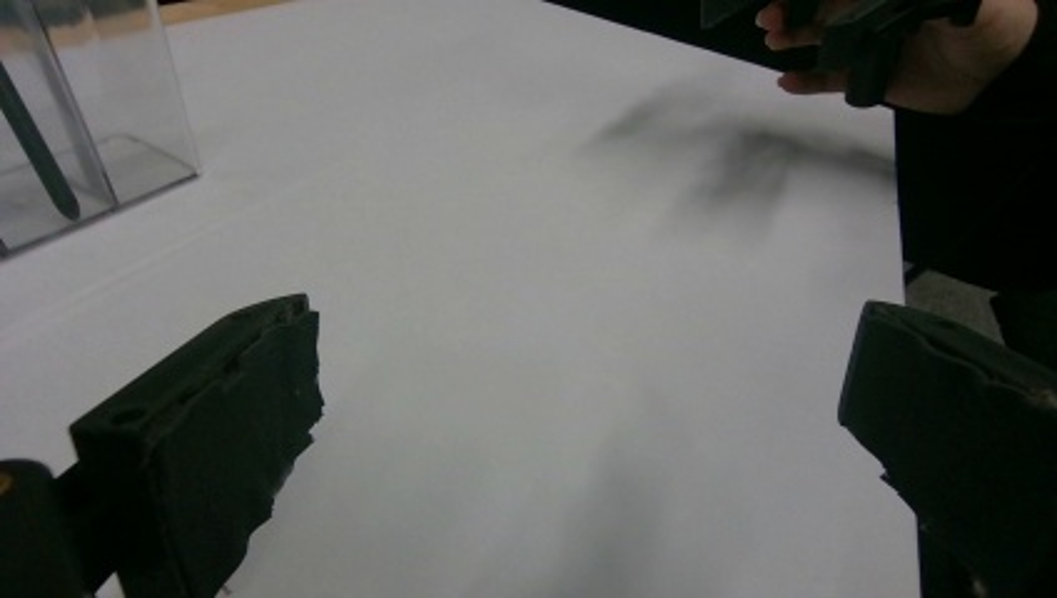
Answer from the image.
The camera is 0.152 metres above the work surface.
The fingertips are 0.072 metres off the work surface.
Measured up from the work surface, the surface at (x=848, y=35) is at 0.100 metres.
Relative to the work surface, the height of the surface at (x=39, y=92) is 0.054 metres.
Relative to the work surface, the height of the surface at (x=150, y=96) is 0.043 metres.
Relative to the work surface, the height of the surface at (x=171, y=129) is 0.027 metres.
